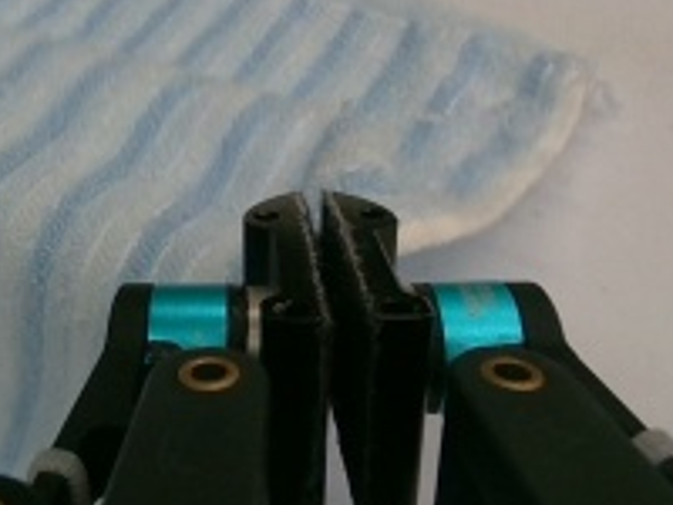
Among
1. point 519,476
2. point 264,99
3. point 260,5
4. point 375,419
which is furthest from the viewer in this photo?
point 260,5

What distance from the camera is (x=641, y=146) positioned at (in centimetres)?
18.8

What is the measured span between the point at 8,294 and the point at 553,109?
14.0 cm

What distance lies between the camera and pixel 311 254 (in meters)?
0.096

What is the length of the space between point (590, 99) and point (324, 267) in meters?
0.122

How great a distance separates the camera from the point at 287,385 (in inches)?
3.21

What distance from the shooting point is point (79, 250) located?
0.147 meters

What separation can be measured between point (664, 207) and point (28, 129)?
0.151 metres

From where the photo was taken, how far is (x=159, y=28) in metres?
0.215

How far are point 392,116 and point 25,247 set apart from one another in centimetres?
9.8

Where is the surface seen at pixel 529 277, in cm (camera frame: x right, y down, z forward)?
(4.2, 0.5, 16.7)

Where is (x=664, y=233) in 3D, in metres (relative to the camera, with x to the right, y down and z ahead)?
(0.072, -0.004, 0.174)

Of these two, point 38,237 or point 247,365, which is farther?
point 38,237

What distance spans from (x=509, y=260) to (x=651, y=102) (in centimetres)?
6.3

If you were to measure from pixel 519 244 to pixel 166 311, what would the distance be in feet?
0.356

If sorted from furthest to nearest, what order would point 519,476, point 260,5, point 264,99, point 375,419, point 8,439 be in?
point 260,5 > point 264,99 > point 8,439 > point 375,419 > point 519,476

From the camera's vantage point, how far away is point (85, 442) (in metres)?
0.068

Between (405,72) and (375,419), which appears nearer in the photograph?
(375,419)

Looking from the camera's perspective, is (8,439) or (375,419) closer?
(375,419)

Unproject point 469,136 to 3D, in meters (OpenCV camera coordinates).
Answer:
(0.033, -0.030, 0.190)

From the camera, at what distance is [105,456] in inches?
2.75

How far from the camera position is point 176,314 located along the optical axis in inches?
3.28

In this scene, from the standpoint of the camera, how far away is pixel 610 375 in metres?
0.156
